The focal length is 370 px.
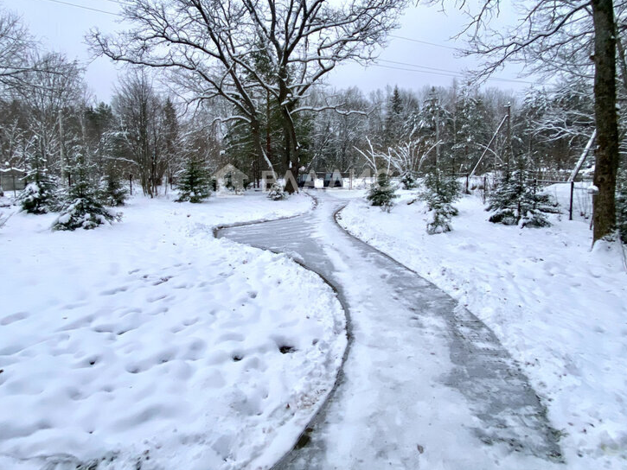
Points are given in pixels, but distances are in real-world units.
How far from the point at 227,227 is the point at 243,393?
28.8 ft

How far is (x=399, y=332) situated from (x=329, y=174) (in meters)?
33.7

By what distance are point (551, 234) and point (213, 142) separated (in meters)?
27.1

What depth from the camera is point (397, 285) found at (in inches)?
220

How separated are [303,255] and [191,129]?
85.4ft

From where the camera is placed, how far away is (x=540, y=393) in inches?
120

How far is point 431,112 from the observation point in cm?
3920

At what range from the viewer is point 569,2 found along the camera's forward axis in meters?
9.33

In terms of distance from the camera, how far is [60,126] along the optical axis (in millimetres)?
24179

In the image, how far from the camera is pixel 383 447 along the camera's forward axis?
2.45m

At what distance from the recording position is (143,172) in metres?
20.0

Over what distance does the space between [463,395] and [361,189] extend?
27.0 metres

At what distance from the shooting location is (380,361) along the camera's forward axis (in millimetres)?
3474

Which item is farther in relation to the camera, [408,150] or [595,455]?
[408,150]

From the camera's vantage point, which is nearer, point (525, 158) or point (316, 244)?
point (316, 244)

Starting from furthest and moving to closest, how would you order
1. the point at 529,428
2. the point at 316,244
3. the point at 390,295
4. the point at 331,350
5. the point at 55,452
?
the point at 316,244 > the point at 390,295 > the point at 331,350 > the point at 529,428 > the point at 55,452

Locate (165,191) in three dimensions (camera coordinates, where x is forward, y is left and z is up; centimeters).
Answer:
(2130, 870, 259)

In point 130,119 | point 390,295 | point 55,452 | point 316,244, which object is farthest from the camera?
point 130,119

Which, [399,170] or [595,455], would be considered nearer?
[595,455]

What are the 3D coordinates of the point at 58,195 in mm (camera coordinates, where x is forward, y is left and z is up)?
(10917, 7738, 1207)

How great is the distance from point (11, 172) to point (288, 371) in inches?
1143

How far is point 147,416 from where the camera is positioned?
2644 mm

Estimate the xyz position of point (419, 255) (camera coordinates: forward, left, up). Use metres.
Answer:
(7.30, -2.05, -0.38)
